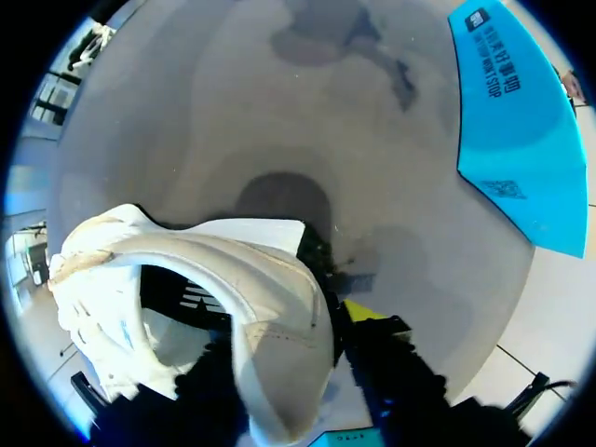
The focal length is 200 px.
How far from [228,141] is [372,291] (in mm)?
168

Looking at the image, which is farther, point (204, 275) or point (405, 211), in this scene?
point (405, 211)

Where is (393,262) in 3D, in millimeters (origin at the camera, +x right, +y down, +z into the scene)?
(69, 28, 153)

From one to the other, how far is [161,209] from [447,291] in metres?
0.29

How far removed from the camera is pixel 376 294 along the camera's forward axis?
0.16m

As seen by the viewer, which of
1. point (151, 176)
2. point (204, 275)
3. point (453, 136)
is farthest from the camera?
point (453, 136)

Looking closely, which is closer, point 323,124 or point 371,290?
point 323,124

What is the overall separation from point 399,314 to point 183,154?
0.776 ft

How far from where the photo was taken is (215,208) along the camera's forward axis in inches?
5.26

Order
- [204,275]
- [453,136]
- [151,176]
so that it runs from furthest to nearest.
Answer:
[453,136], [151,176], [204,275]

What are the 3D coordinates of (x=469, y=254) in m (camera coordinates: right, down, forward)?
(0.175, 0.028, 0.163)

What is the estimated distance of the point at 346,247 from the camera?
0.483 ft

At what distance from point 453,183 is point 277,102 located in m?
0.17

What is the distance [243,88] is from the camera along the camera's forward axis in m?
0.12

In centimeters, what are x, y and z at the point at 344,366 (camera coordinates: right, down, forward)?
(3.4, 14.2, 16.5)

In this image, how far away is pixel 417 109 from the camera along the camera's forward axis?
0.14 meters

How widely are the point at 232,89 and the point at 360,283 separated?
0.19m

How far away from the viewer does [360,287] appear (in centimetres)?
15.3

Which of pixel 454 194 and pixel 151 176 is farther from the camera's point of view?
pixel 454 194

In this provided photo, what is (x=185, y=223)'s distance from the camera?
0.13 metres

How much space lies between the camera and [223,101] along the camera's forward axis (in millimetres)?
122

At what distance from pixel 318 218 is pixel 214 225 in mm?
73

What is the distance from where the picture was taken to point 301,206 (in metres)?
0.14
